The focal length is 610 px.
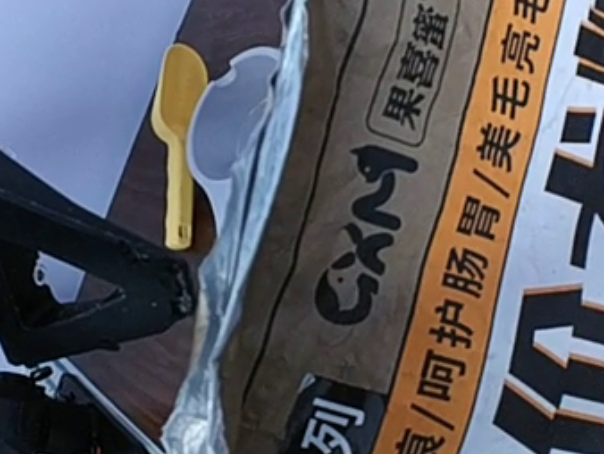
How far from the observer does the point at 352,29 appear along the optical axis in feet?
0.41

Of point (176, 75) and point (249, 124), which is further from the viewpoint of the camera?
point (176, 75)

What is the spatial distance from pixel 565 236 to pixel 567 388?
0.04m

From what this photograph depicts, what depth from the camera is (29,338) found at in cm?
16.0

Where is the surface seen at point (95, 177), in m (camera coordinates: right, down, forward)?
(-0.274, -0.064, 0.772)

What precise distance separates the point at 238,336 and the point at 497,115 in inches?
3.06

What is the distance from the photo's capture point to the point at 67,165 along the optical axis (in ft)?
2.44

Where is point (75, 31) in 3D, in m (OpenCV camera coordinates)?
(-0.291, -0.255, 0.722)

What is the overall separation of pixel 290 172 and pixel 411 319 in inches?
1.68

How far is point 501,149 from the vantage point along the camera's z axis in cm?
13.7

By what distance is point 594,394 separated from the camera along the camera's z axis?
13.3cm

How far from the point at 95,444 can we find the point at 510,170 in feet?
1.90

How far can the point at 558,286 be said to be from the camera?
0.450ft

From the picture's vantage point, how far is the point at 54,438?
0.56m

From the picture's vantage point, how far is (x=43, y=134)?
718mm

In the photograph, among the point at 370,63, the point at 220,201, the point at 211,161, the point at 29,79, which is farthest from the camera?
the point at 29,79

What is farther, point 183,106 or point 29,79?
point 29,79

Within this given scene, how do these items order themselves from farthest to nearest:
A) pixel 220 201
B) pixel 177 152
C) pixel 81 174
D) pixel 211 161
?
pixel 81 174
pixel 177 152
pixel 211 161
pixel 220 201

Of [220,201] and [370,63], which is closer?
[370,63]

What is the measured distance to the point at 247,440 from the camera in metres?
0.12

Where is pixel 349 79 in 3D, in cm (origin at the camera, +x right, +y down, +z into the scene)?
(1.0, -3.1, 12.7)

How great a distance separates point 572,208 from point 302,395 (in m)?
0.08

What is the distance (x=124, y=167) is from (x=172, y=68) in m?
0.20
